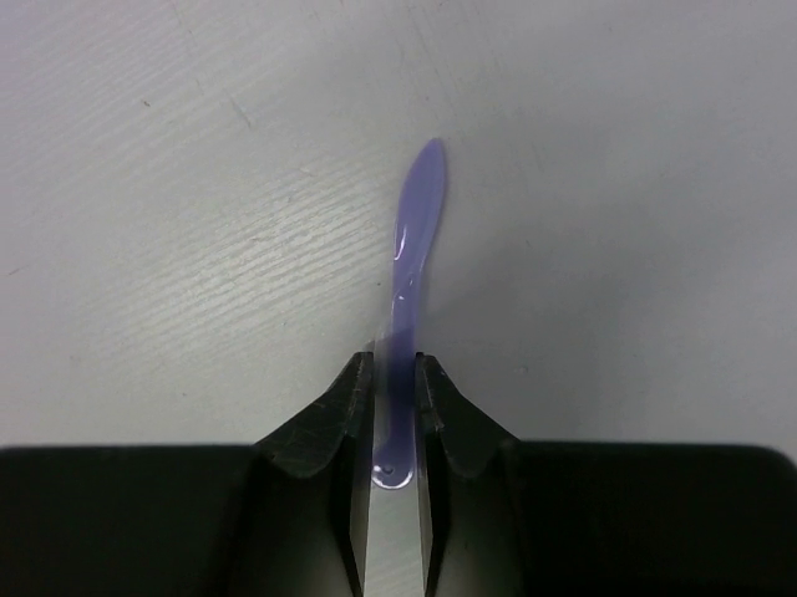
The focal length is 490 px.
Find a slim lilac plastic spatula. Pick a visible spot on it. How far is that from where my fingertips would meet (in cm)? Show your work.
Where the fingertips would meet: pixel (394, 365), depth ≈ 14.9 cm
Slim lilac plastic spatula: pixel (425, 185), depth ≈ 14.2 cm
Forward = object depth - fingertip depth = 14.2 - 14.9 = -0.7 cm
Right of the fingertips ≈ 0.9 cm
Down from the fingertips ≈ -5.3 cm
Distance = √(forward² + right² + down²) = √((-0.7)² + 0.9² + (-5.3)²) = 5.4 cm
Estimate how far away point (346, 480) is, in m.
0.072
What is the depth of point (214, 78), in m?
0.140
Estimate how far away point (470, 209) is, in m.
0.143
